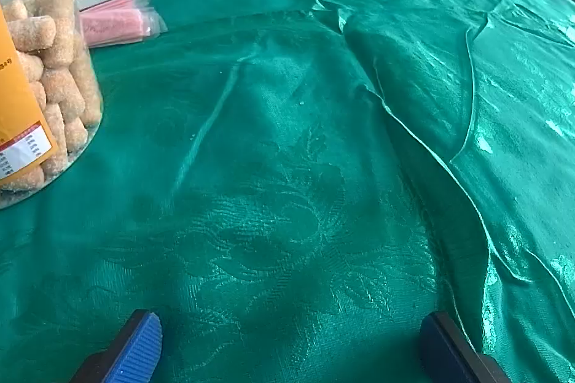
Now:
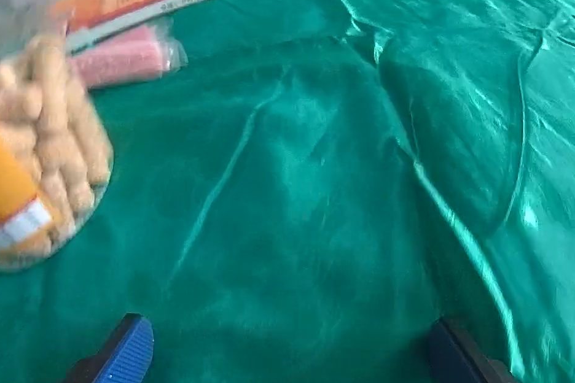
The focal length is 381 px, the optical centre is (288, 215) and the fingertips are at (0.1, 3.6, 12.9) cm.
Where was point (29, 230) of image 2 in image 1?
[27, 158]
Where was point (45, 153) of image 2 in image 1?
[50, 85]
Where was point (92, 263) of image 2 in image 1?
[87, 190]
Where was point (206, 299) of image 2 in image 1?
[207, 208]
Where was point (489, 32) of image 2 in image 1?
[440, 13]
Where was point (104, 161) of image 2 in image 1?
[97, 103]
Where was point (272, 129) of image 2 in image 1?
[255, 78]
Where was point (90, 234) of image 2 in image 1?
[83, 167]
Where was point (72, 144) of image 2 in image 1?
[72, 81]
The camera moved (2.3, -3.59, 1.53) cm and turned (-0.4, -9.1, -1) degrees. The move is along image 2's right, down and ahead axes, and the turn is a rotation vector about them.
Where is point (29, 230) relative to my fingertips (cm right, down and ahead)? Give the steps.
Same point in image 1: (27, 158)
Lens distortion: large, but it has little effect on this depth
With the camera's turn undone = (27, 158) rotated by (0.4, 9.1, 1) degrees = (109, 157)
Disparity in x = 109 - 29 = 80 px
Pixels from centre = 109 - 288 = -179 px
Depth = (focal length * move right - pixels from centre * move ahead) / disparity = (381 * 2.3 - (-179) * 1.53) / 80 = (876.3 - (-273.87)) / 80 = 1150.17 / 80 = 14.4 cm
Right of the camera ≈ -11.8 cm
Down from the camera ≈ 0.7 cm
Offset = (right, down, depth) - fingertips = (-11.8, 0.7, 14.4) - (0.1, 3.6, 12.9) = (-11.9, -2.9, 1.5) cm
Between the fingers? no
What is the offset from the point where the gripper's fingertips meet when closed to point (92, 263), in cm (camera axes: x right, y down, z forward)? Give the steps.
Same point in image 1: (87, 190)
Lens distortion: too large to triangulate
Estimated depth ≈ 15.8 cm
Right of the camera ≈ -9.0 cm
Down from the camera ≈ 2.2 cm
Offset = (right, down, depth) - fingertips = (-9.0, 2.2, 15.8) - (0.1, 3.6, 12.9) = (-9.1, -1.4, 2.9) cm
Between the fingers? no
